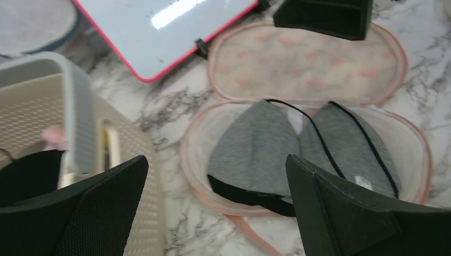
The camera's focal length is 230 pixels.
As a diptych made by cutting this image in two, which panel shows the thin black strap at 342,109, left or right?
right
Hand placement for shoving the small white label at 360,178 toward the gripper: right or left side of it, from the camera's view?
right
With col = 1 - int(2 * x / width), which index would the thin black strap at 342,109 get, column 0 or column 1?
column 0
